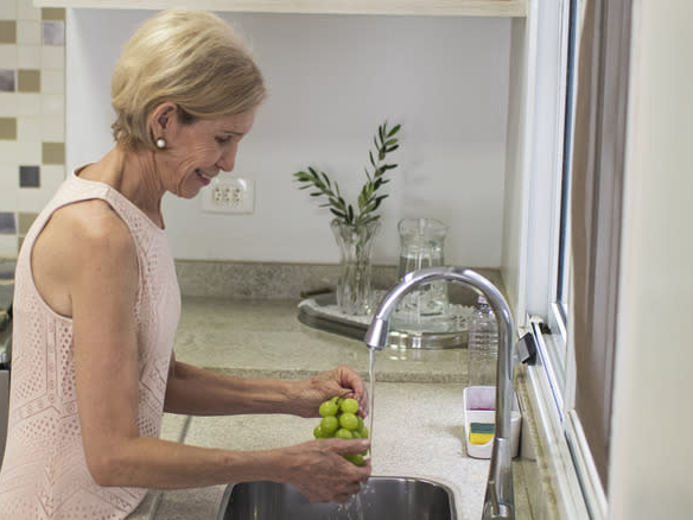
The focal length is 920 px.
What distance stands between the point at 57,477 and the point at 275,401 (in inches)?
14.3

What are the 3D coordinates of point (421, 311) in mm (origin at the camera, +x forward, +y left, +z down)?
(2146, -175, 120)

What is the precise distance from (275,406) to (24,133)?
1.49 meters

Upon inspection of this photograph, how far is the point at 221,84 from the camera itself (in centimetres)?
109

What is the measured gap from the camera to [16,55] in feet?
8.17

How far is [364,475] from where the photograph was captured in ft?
3.77

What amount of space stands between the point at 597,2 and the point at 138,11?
173cm

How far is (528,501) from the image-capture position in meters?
1.24

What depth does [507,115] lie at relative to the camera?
8.08ft

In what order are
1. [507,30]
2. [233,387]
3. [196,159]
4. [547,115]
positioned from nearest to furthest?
1. [196,159]
2. [233,387]
3. [547,115]
4. [507,30]

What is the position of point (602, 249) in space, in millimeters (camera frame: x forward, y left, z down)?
(900, -247, -10)

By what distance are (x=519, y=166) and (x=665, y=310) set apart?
1463 millimetres

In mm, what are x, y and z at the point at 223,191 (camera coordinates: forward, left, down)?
(2509, 338, -188)

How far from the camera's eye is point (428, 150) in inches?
98.0

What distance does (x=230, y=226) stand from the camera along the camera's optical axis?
2.53m

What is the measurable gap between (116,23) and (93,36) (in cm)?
7

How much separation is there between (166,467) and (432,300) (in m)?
1.20

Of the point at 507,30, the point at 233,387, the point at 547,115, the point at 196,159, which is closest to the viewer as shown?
the point at 196,159

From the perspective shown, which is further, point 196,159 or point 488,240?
point 488,240

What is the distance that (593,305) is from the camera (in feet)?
3.04

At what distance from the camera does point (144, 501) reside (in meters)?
1.24

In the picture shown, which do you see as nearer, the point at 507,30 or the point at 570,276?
the point at 570,276

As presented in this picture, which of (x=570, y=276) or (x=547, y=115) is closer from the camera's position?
(x=570, y=276)
